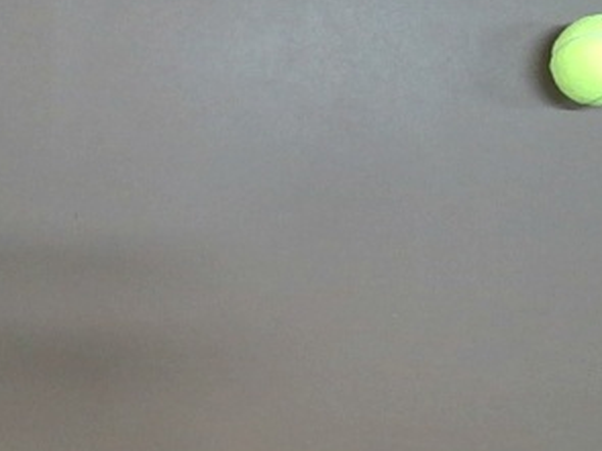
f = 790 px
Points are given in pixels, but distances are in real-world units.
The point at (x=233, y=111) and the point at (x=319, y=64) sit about 7.7 cm from each other.
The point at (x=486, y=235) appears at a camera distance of 65.8 cm.
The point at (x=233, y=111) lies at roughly 62.1 cm from the camera.
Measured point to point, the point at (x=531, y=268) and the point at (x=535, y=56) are 16.9 cm apart.
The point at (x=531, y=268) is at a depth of 66.6 cm.
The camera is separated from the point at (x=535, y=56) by 64.3 cm.
